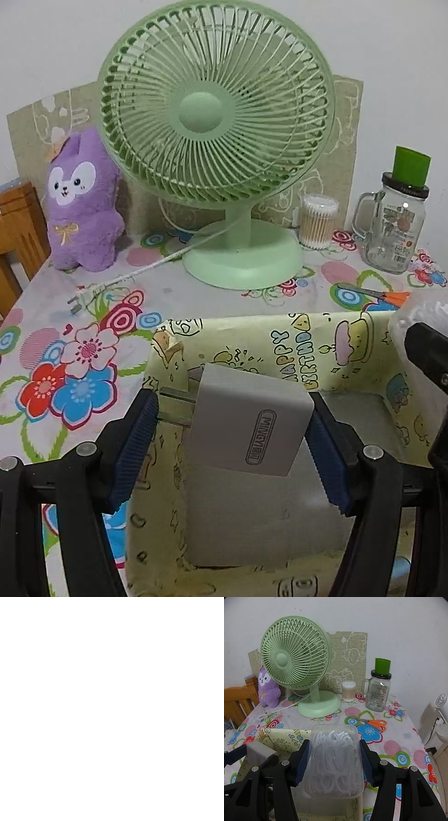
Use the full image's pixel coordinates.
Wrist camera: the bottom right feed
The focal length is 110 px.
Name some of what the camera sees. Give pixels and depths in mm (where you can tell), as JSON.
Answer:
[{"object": "purple plush toy", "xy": [268, 688], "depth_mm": 388}, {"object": "white charger", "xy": [261, 750], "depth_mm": 112}, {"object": "flower cloth", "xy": [396, 745], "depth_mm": 250}, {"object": "green cup", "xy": [382, 665], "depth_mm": 288}, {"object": "wooden chair", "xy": [231, 702]}, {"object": "big green fan", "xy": [299, 669], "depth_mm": 231}]

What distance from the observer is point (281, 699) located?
0.481 metres

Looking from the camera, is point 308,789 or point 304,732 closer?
point 308,789

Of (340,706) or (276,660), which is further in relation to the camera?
(340,706)

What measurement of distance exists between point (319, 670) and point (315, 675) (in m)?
0.019

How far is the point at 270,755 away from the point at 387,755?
0.829 ft

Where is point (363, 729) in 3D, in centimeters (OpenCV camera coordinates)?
(8.2, 6.2, 30.6)

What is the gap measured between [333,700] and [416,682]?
44.7 centimetres

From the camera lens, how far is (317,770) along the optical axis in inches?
3.81

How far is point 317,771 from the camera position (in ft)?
0.316

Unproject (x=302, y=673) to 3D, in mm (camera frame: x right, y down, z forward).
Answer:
(-79, -86, 237)

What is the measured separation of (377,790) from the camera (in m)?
0.160

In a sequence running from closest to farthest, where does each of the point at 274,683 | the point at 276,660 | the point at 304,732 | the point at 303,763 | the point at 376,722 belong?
1. the point at 303,763
2. the point at 304,732
3. the point at 276,660
4. the point at 376,722
5. the point at 274,683

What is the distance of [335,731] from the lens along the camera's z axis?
0.133 meters

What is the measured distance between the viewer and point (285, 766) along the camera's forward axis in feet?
0.215

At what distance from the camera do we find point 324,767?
0.326 ft

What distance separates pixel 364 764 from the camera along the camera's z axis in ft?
0.283

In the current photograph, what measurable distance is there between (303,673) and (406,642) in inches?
17.93
